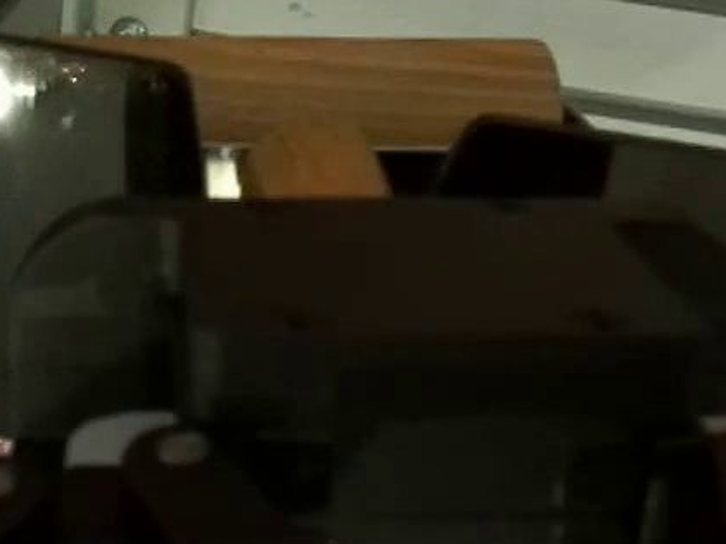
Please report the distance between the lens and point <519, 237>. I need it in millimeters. 154 mm
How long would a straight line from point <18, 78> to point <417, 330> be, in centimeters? 10.8 cm
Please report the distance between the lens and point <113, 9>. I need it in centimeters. 42.4 cm
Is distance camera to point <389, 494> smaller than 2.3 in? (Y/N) N
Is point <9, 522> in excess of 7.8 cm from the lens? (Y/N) Y
